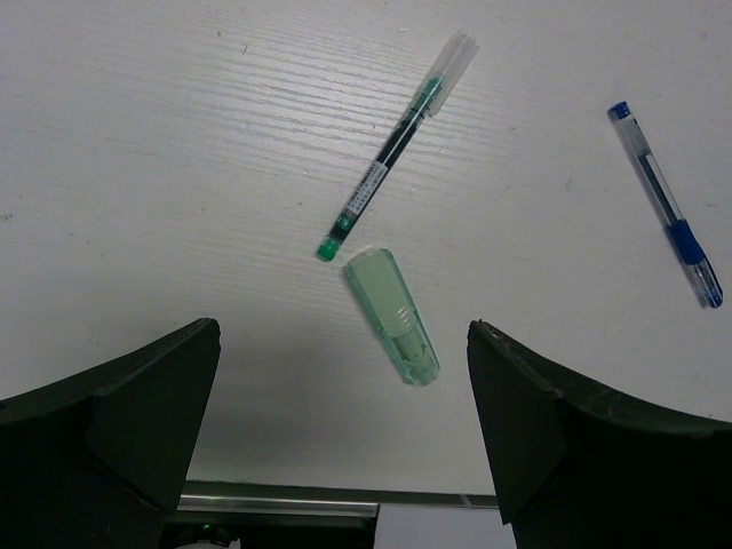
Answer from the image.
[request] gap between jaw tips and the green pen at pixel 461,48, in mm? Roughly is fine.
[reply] 180 millimeters
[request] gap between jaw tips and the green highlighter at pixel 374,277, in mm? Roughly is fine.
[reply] 95 millimeters
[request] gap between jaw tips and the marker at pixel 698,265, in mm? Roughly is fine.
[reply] 261 millimeters
